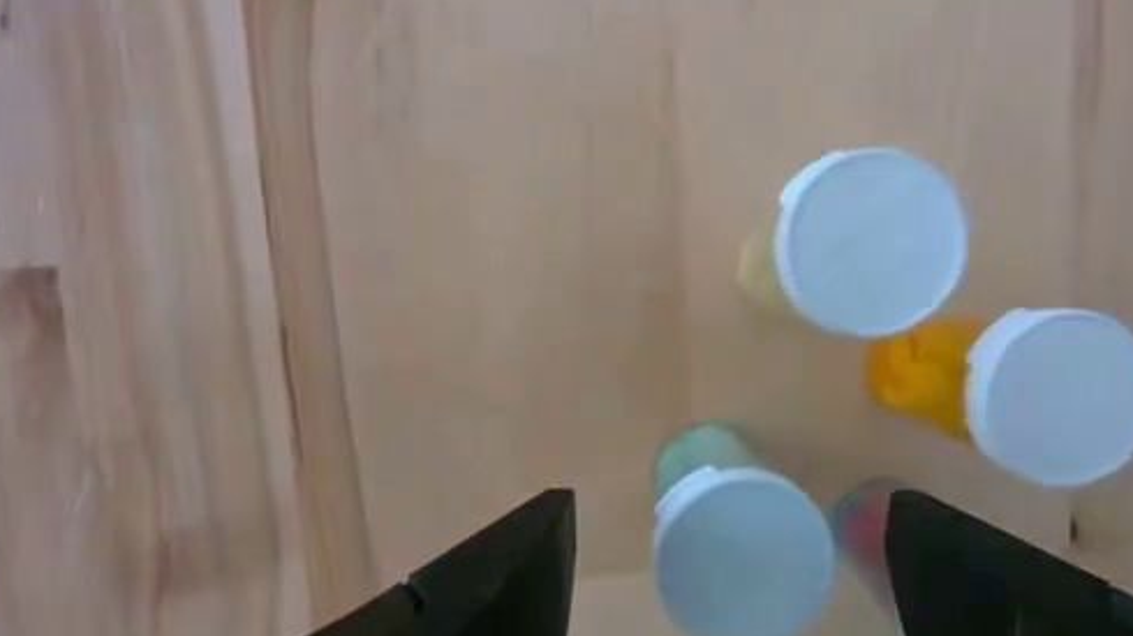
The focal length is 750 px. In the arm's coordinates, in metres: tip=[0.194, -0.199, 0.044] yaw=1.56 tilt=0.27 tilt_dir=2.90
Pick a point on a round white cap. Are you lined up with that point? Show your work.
Round white cap: at (743, 542)
Spot straight below the gripper: (741, 518)
Error right in the picture: about 0.000 m
Error up in the picture: about -0.004 m
Picture right, in the arm's axes = (cos(yaw), sin(yaw)) = (cos(1.56), sin(1.56)) = (0.011, 1.000)
Picture up, in the arm's axes = (-sin(yaw), cos(yaw)) = (-1.000, 0.011)
Move = error right * picture right + error up * picture up = 0.000 * (0.011, 1.000) + (-0.004) * (-1.000, 0.011) = (0.004, 0.000) m
Target = tip + move = (0.194, -0.199) + (0.004, 0.000) = (0.198, -0.199) m
Length of the move = sqrt(0.004^2 + 0.000^2) = 0.004 m
Lined up (within 0.02 m)? 0.004 < 0.02, so yes
